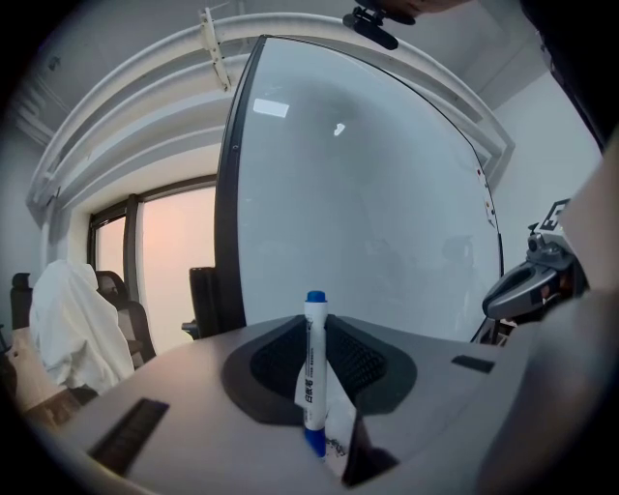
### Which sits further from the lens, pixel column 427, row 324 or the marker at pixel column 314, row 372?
pixel column 427, row 324

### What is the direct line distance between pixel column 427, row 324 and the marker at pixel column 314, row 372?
about 20.3 centimetres

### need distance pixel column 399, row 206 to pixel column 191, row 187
about 128.7 centimetres

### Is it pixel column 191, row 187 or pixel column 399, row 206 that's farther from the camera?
pixel column 191, row 187

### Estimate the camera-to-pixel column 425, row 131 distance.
about 25.9 centimetres

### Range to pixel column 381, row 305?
about 15.5 centimetres

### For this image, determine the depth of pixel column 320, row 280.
about 13.6 centimetres

